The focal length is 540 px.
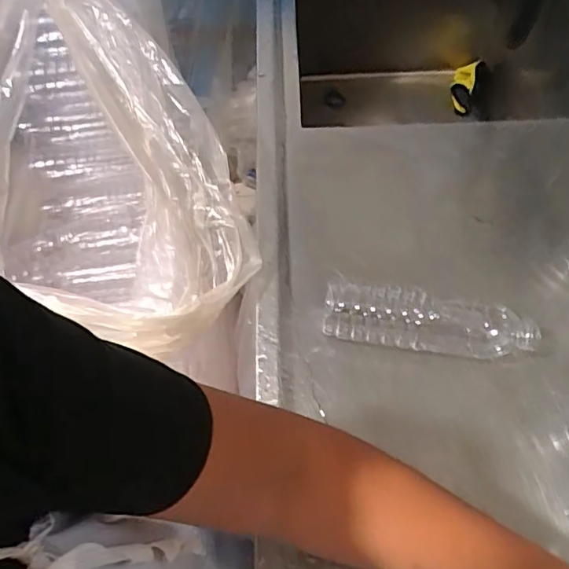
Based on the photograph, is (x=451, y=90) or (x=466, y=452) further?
(x=451, y=90)

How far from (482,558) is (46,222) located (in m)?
0.758

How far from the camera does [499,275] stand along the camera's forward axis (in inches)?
24.33

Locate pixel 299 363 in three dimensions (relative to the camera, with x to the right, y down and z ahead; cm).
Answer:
(1.4, 7.9, 53.5)

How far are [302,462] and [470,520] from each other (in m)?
0.115

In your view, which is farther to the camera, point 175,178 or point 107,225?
point 107,225

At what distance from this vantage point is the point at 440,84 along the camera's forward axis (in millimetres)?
1213

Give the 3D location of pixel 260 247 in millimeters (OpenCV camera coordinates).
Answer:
(-26, -41, 585)

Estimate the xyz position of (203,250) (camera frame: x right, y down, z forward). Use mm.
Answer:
(-90, -38, 593)

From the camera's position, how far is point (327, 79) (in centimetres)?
127.7

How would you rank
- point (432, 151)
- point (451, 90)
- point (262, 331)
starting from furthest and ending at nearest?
1. point (451, 90)
2. point (432, 151)
3. point (262, 331)

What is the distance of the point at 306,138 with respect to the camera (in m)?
0.694

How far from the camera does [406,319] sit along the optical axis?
539 millimetres

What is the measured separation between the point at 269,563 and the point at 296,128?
1.647 ft

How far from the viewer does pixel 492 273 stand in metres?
0.617

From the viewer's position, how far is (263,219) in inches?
23.43

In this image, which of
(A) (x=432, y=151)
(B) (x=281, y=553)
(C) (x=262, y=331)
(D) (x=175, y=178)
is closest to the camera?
(B) (x=281, y=553)

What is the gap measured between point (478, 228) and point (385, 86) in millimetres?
751

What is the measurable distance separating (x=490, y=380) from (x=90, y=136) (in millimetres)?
649

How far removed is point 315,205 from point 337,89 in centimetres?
61.9

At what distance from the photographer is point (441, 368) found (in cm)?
53.3

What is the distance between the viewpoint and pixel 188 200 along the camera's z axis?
1.996 ft

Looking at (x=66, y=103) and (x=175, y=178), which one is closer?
(x=175, y=178)
